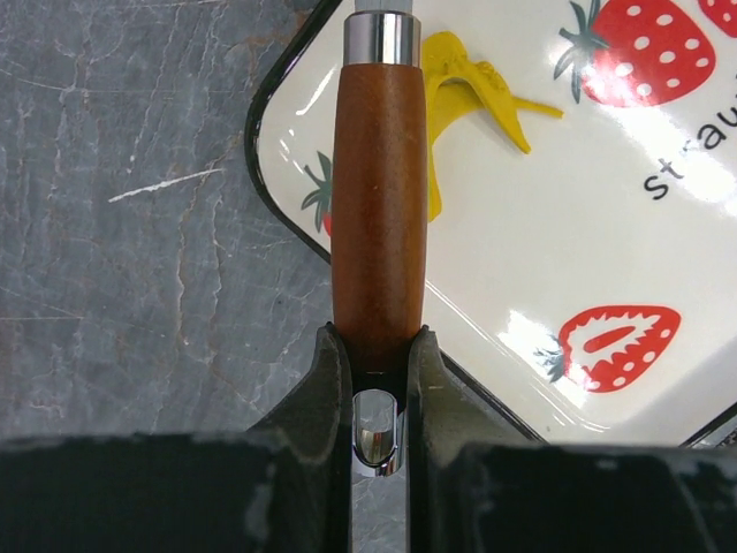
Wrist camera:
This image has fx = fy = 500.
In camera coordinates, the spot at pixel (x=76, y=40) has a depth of 25.2 cm.
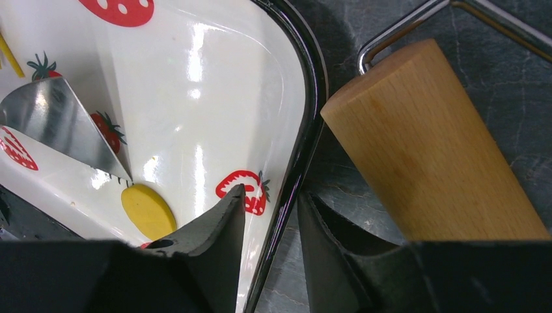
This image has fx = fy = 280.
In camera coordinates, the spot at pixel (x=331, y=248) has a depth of 7.0 cm.
